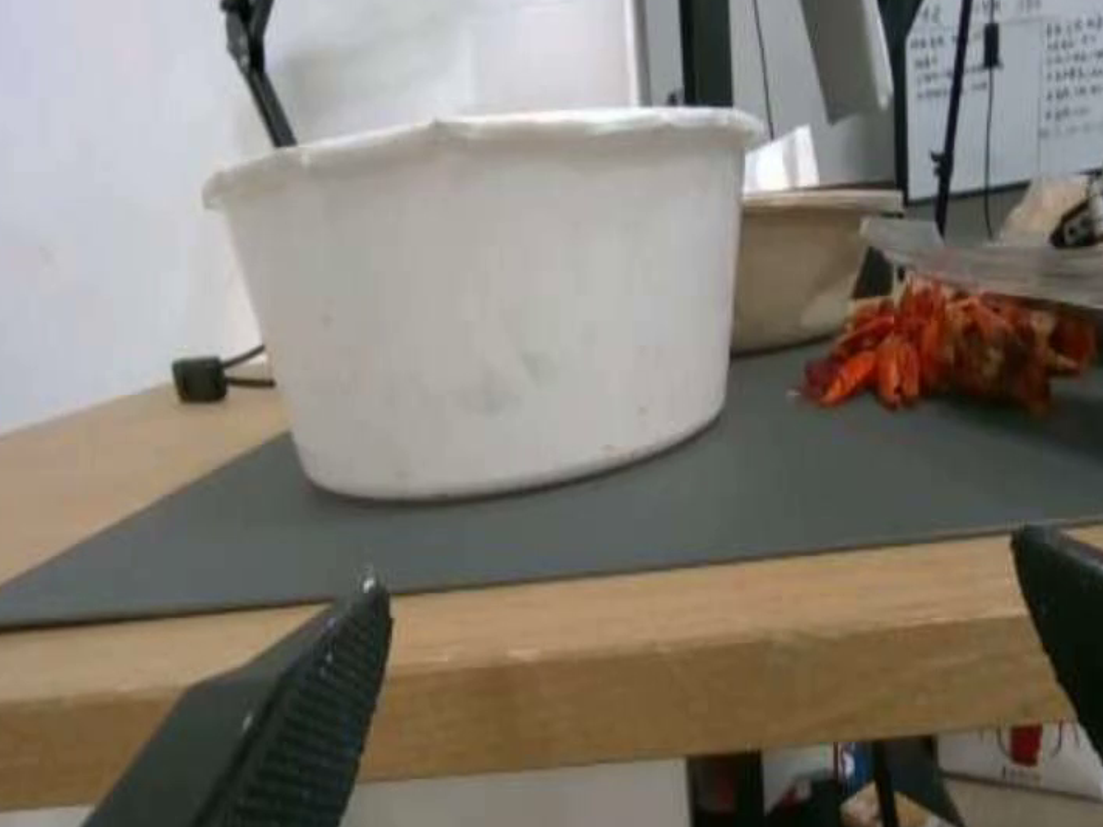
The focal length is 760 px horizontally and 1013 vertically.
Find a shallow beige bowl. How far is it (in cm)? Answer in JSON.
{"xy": [801, 253], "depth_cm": 45.2}
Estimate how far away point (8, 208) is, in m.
0.840
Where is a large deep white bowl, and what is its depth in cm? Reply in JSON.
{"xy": [491, 299], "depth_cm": 24.4}
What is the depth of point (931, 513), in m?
0.195
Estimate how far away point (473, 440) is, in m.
0.259
